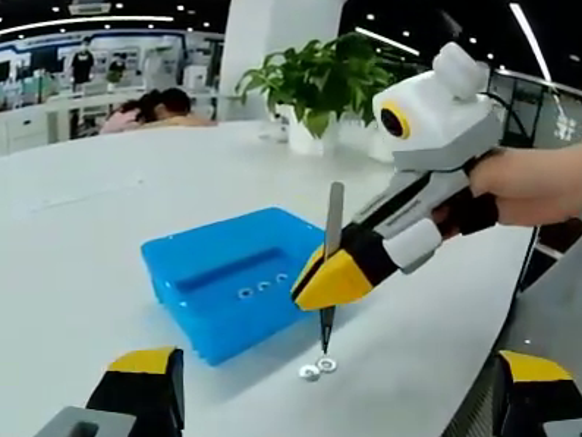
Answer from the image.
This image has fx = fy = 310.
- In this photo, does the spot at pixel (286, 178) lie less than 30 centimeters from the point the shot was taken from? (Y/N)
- N.
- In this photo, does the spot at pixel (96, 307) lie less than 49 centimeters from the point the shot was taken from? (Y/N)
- Y.
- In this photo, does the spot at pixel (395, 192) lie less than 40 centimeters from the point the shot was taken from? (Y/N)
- Y.
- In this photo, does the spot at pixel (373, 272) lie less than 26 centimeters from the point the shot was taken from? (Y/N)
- Y.
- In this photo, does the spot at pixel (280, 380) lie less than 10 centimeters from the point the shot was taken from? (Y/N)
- N.
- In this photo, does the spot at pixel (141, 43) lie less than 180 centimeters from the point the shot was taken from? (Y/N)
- N.
